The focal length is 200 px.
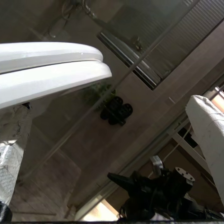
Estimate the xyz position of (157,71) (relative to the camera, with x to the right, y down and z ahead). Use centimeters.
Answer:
(32.9, -29.7, 152.6)

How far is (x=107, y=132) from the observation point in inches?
62.24

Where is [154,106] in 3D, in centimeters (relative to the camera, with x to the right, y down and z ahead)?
(30.8, -4.2, 151.9)

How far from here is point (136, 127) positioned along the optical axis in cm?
157.9

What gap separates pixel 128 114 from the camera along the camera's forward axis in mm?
1553

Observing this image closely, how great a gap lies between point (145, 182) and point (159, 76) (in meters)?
1.13

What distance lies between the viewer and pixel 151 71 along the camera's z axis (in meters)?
1.53

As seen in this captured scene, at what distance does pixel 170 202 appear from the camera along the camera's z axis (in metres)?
0.51

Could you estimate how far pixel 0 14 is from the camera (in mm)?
780

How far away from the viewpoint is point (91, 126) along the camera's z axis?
157.3 cm

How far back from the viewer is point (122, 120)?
1562 mm

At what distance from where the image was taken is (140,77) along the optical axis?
1530mm

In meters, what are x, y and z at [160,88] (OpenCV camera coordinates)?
(0.343, -0.164, 1.499)
